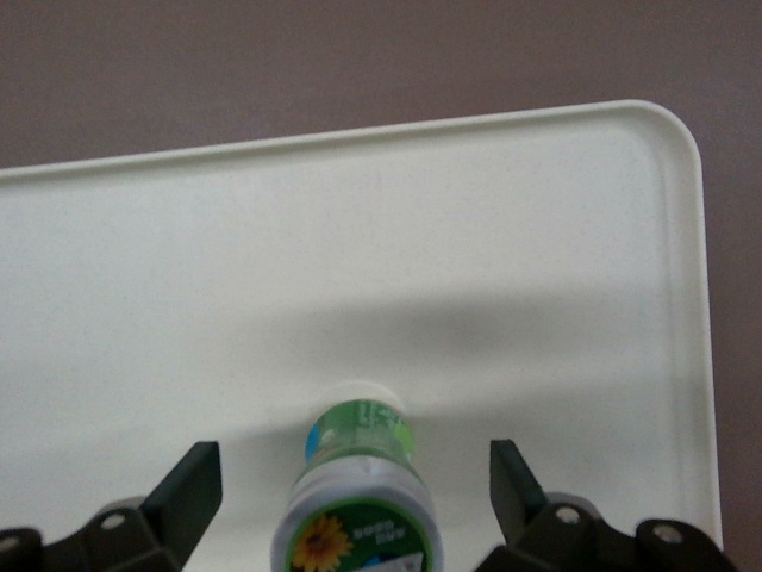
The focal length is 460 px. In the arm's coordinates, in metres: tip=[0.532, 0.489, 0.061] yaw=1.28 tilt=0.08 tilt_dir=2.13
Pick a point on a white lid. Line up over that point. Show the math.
White lid: at (358, 502)
Spot straight below the gripper: (357, 444)
Offset right in the picture ~ 0.001 m
Offset up in the picture ~ -0.011 m
Picture right, in the arm's axes = (cos(yaw), sin(yaw)) = (cos(1.28), sin(1.28)) = (0.287, 0.958)
Picture up, in the arm's axes = (-sin(yaw), cos(yaw)) = (-0.958, 0.287)
Move = offset right * picture right + offset up * picture up = 0.001 * (0.287, 0.958) + (-0.011) * (-0.958, 0.287) = (0.011, -0.002) m
Goal = tip + move = (0.532, 0.489) + (0.011, -0.002) = (0.543, 0.487) m
Length of the move = sqrt(0.011**2 + (-0.002)**2) = 0.011 m
Lined up before moving (within 0.02 m)? 0.011 < 0.02, so yes
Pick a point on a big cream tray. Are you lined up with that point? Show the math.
Big cream tray: at (572, 238)
Spot straight below the gripper: (357, 444)
Offset right in the picture ~ 0.106 m
Offset up in the picture ~ 0.069 m
Picture right, in the arm's axes = (cos(yaw), sin(yaw)) = (cos(1.28), sin(1.28)) = (0.287, 0.958)
Picture up, in the arm's axes = (-sin(yaw), cos(yaw)) = (-0.958, 0.287)
Move = offset right * picture right + offset up * picture up = 0.106 * (0.287, 0.958) + 0.069 * (-0.958, 0.287) = (-0.036, 0.121) m
Goal = tip + move = (0.532, 0.489) + (-0.036, 0.121) = (0.496, 0.610) m
Length of the move = sqrt((-0.036)**2 + 0.121**2) = 0.126 m
Lined up (within 0.02 m)? 0.126 >= 0.02, so no
